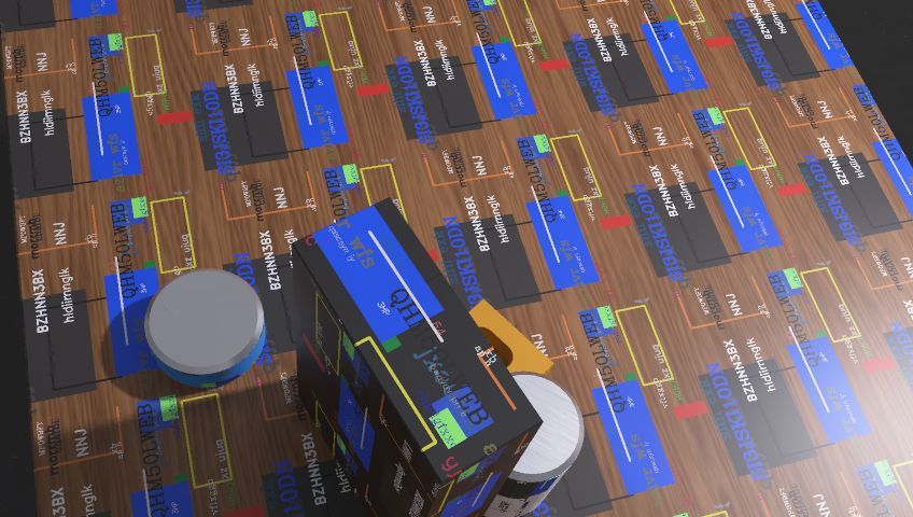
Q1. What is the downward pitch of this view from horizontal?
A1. about 61°

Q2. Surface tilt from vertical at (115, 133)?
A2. about 90°

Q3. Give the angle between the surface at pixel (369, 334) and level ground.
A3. about 0°

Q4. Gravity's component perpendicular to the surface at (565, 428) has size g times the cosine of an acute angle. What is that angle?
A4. about 0°

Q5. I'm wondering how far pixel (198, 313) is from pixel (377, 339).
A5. about 25.7 cm

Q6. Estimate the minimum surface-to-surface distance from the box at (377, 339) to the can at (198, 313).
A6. about 4.1 cm

